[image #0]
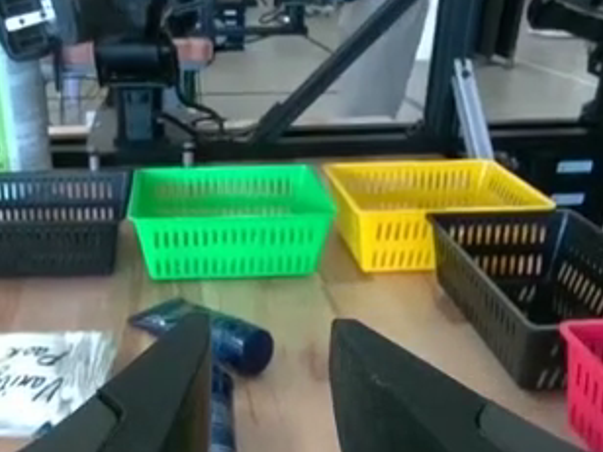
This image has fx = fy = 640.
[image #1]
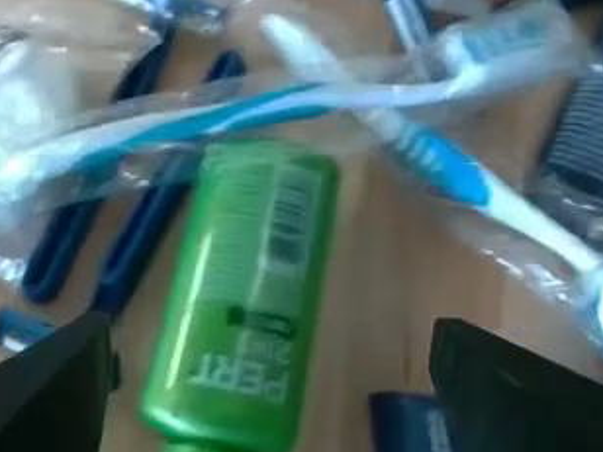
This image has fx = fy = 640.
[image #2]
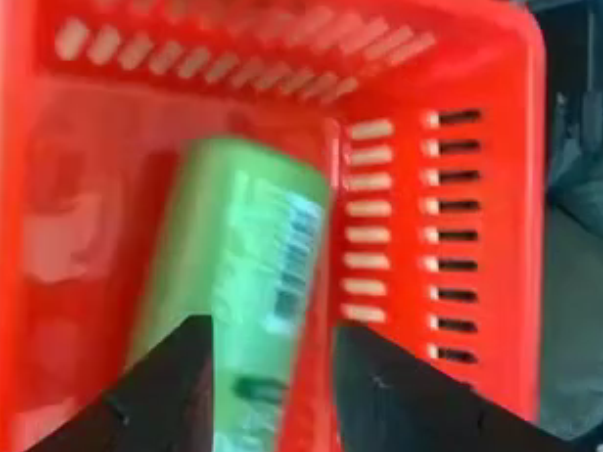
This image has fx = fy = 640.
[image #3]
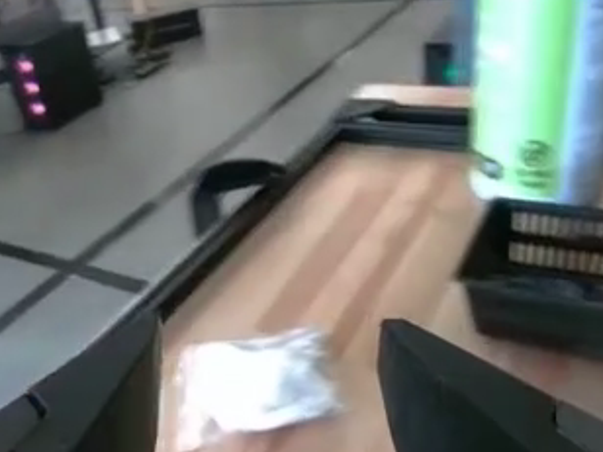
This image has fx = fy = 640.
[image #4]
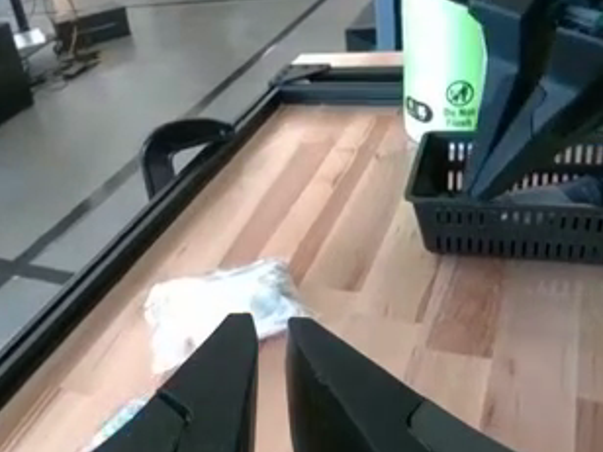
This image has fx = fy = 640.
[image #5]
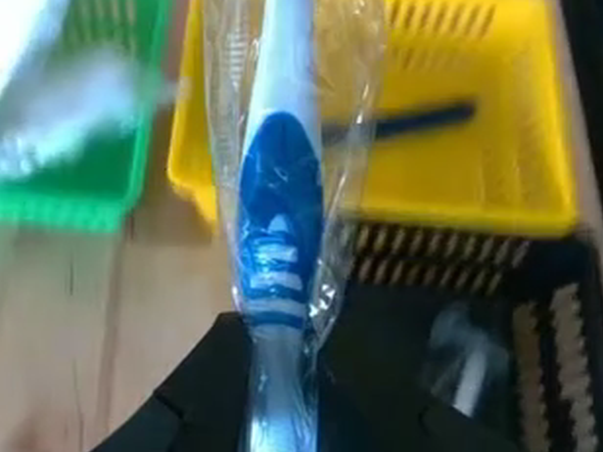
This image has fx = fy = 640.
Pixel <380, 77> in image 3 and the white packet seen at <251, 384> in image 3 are 347.9 centimetres apart.
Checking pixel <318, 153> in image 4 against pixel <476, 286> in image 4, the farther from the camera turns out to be pixel <318, 153> in image 4.
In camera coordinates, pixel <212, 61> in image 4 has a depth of 397.4 centimetres.
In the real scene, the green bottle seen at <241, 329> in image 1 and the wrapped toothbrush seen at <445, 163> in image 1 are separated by 8.1 centimetres, point to point.
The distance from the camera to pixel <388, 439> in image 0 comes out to 8.1 centimetres.
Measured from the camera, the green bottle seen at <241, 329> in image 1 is 14.7 centimetres away.
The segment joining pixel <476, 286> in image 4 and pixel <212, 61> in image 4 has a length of 375.4 centimetres.
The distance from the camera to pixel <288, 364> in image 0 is 39.1 centimetres.
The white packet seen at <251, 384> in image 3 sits 40.2 centimetres from the camera.
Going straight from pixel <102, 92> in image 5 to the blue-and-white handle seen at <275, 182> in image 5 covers 17.1 centimetres.
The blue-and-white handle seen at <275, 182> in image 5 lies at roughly 9.0 centimetres from the camera.
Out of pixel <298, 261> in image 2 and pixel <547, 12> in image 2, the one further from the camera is pixel <547, 12> in image 2.
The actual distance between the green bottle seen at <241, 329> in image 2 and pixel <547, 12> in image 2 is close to 12.8 centimetres.
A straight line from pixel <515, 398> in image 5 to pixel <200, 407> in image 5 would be 22.8 centimetres long.
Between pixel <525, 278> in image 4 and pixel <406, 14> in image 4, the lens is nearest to pixel <525, 278> in image 4.
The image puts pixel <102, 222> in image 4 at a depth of 235.7 centimetres.
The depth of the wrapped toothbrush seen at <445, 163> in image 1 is 19.0 centimetres.
